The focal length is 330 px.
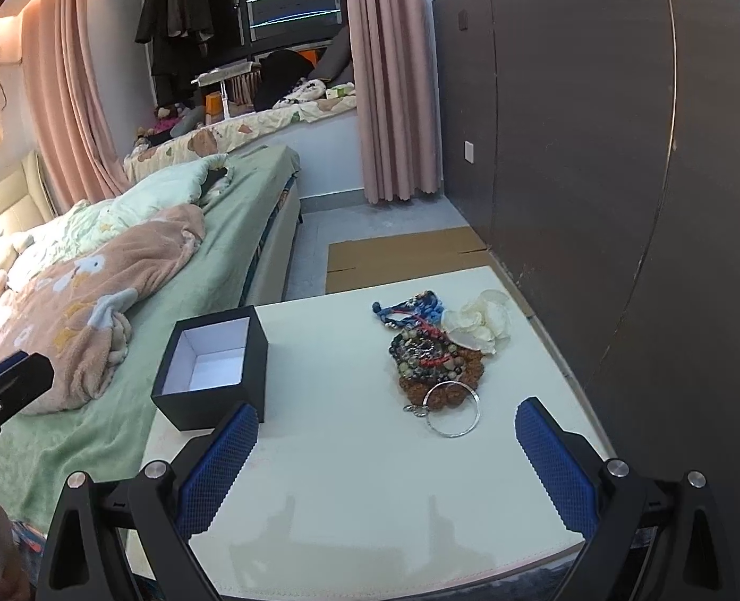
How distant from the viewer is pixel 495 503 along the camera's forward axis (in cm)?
20.3

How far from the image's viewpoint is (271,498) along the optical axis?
229 millimetres

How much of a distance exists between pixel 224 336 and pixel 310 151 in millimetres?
1572

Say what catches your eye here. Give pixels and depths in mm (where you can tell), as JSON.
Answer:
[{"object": "blue braided cord", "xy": [410, 310]}, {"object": "box", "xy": [211, 369], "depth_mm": 351}, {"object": "silver ring", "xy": [452, 411]}, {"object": "green bed", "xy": [99, 438]}]

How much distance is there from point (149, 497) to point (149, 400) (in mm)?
368

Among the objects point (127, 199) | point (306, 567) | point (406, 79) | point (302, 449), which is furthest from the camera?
point (406, 79)

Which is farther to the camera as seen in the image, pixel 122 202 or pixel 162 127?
pixel 162 127

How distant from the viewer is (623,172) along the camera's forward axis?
468mm

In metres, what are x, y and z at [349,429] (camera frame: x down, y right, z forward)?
(0.117, -0.020, 0.280)

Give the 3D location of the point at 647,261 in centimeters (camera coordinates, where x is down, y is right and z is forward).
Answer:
(-7.9, 52.8, 45.4)

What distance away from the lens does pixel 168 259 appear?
1.932 feet

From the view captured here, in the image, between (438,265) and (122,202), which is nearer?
(122,202)

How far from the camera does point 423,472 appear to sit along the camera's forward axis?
23.6 centimetres

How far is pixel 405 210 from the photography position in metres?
1.743

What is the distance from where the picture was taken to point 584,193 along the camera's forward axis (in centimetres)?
61.9

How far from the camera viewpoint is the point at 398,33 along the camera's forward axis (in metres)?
1.181

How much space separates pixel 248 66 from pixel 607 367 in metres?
2.087

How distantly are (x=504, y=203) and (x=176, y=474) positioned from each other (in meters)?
1.215
